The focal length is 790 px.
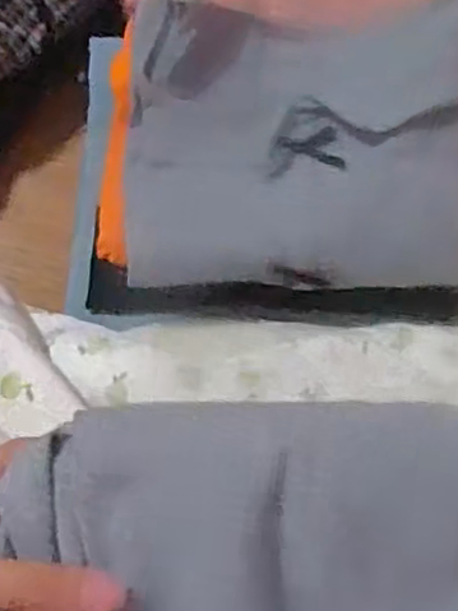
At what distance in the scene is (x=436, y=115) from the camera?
20.65 inches

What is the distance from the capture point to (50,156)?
2.226 feet

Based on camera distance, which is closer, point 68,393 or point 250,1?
point 68,393

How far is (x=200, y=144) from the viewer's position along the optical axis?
0.546 metres

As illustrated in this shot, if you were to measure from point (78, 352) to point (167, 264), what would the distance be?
3.35 inches

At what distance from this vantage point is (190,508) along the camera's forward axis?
1.036 ft

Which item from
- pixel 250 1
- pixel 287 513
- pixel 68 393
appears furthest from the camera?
pixel 250 1

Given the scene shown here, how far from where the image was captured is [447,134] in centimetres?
52.4

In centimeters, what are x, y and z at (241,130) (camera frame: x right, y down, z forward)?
(0.9, -11.8, 54.5)

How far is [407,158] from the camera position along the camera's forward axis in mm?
526

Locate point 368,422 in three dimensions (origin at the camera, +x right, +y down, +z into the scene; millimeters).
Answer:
(57, 49, 319)

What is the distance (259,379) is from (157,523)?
0.185 metres

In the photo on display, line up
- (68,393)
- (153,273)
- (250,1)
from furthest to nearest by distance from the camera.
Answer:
(250,1), (153,273), (68,393)

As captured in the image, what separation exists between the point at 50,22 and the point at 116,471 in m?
0.431

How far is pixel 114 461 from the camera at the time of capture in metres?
0.325

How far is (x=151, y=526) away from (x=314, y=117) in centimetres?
32.7

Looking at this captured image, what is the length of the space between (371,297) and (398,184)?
78 mm

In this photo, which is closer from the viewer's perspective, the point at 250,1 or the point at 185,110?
the point at 185,110

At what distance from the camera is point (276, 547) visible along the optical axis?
0.309 m

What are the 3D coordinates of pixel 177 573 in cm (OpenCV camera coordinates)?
(-2.0, 10.7, 30.7)

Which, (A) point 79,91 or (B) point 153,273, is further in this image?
(A) point 79,91

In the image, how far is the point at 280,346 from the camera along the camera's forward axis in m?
0.523

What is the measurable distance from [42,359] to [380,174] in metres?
0.251
